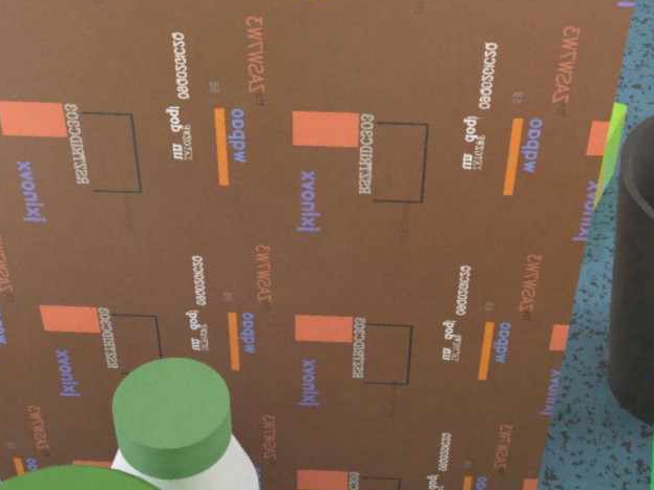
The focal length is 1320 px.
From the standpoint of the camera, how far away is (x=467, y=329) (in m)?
0.405

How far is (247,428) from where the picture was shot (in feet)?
1.456

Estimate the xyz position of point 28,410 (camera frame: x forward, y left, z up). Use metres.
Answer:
(0.442, 0.100, -0.056)

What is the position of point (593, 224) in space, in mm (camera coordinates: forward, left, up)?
(572, -116, 9)

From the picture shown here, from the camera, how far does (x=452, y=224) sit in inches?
14.74

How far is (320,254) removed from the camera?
38.5 centimetres

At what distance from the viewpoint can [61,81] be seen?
34.5cm

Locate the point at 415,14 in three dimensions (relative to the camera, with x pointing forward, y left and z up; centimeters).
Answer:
(32.6, -2.2, 5.7)

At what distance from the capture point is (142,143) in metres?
0.359

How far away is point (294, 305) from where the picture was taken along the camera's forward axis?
40.1 cm

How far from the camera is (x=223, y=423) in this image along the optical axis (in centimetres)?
33.4

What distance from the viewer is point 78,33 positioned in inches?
13.17

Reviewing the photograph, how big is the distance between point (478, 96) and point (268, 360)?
0.400 feet

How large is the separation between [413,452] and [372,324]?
66 mm
